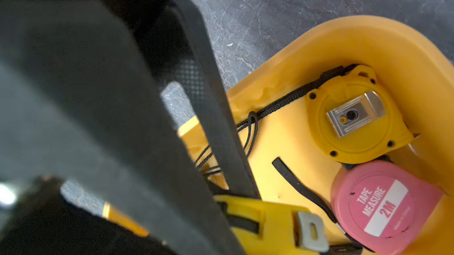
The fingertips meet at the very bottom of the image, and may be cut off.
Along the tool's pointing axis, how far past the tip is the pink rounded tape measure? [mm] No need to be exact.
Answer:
55
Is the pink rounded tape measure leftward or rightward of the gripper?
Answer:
right
